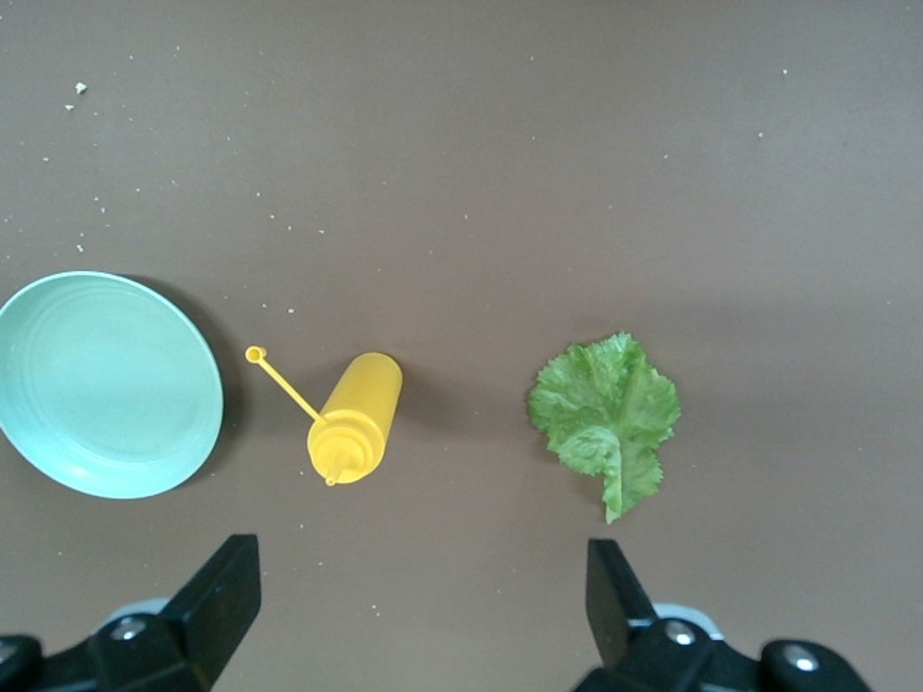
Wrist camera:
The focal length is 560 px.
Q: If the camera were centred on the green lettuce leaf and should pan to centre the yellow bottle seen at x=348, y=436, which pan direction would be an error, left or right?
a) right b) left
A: a)
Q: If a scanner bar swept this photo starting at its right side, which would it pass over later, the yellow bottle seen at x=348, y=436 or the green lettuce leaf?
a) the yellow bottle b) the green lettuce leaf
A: a)
